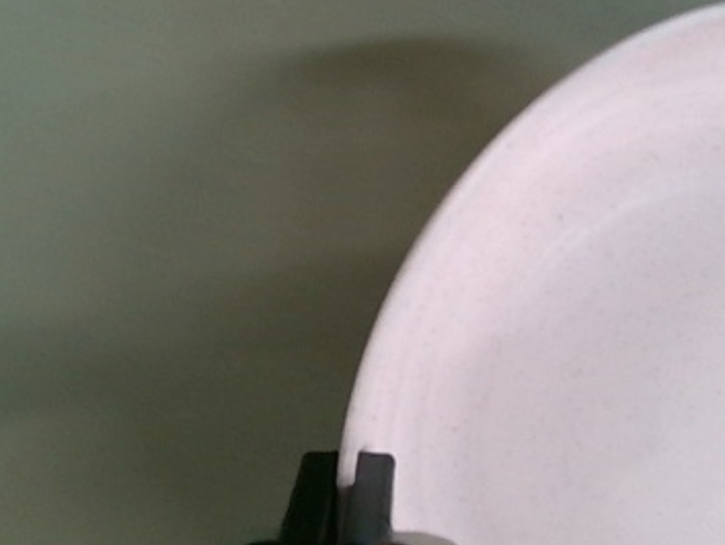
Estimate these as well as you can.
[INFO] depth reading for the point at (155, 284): 10.3 inches
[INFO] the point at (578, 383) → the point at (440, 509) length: 1.7 inches
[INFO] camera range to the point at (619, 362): 7.6 inches
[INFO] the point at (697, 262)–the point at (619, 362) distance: 1.2 inches
